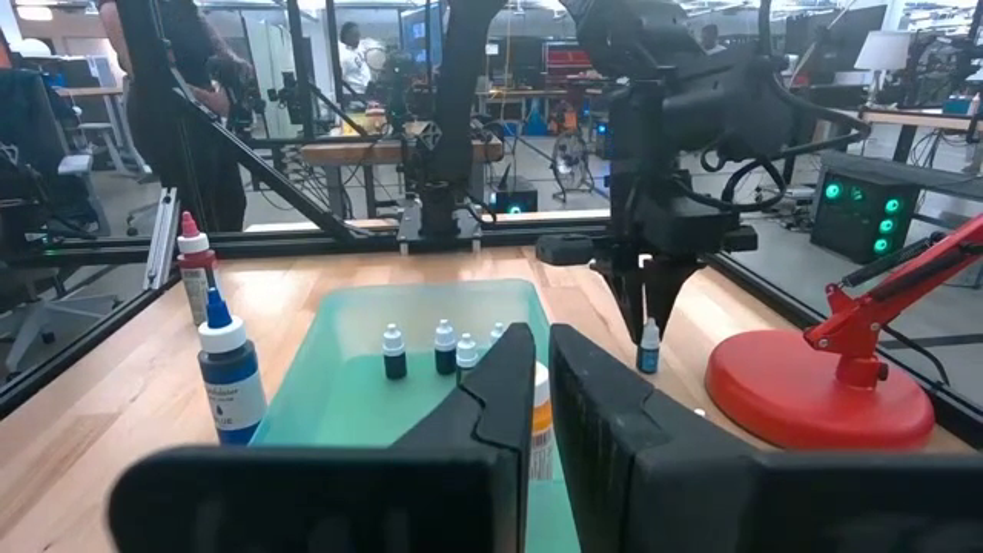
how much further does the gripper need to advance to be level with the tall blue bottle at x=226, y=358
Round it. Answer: 15cm
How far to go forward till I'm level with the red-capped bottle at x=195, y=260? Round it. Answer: 26cm
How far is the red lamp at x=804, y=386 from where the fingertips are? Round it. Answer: 35cm
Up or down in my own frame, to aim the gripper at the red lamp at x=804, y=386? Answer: Down
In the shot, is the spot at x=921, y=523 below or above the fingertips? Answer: Below
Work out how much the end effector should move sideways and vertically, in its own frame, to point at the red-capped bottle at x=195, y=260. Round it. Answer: Left: 24cm, down: 6cm
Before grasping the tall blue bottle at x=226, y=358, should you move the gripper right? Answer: Nope
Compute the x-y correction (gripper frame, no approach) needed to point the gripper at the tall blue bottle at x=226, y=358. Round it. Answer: Left: 16cm, down: 9cm
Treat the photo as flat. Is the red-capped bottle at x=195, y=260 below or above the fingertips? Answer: Above
